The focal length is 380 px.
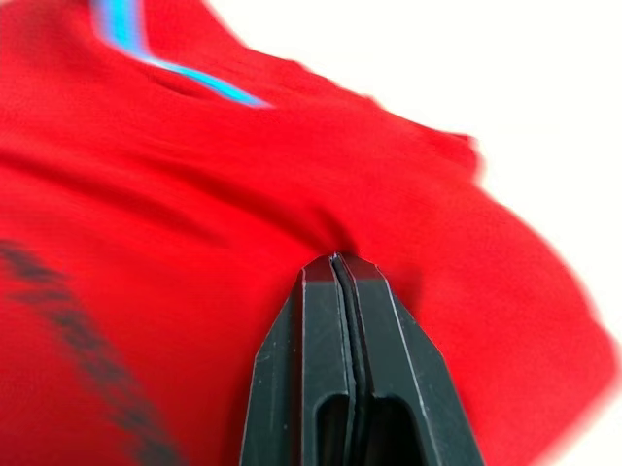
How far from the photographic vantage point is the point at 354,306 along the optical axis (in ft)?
0.231

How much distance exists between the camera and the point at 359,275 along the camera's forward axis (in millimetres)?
77

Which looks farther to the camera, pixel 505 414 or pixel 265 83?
pixel 265 83

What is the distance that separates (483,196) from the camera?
0.354 ft

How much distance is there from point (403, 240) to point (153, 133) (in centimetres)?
8.2

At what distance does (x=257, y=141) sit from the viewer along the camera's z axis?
115 millimetres

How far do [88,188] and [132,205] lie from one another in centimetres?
1.4

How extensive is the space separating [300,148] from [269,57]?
5.6 centimetres

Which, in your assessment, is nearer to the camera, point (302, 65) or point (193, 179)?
point (193, 179)

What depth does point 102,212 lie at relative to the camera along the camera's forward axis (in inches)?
3.91

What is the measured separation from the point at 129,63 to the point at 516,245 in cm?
13.6

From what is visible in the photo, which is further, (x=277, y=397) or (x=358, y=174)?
(x=358, y=174)

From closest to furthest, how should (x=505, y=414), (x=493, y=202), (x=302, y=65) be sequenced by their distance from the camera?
(x=505, y=414)
(x=493, y=202)
(x=302, y=65)

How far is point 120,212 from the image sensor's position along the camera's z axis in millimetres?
100

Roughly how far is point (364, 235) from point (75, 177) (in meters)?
0.080

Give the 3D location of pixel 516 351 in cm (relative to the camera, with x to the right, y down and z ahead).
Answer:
(4.7, 2.8, 8.5)

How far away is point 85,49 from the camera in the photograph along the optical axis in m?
0.131

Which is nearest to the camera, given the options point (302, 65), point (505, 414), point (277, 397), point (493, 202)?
point (277, 397)

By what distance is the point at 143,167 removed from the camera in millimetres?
108

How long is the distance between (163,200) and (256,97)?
0.049 m

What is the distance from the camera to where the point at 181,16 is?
14.5cm

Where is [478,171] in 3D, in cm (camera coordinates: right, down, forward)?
(5.1, -1.8, 11.4)

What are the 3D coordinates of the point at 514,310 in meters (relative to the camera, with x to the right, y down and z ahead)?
(0.049, 0.019, 0.090)
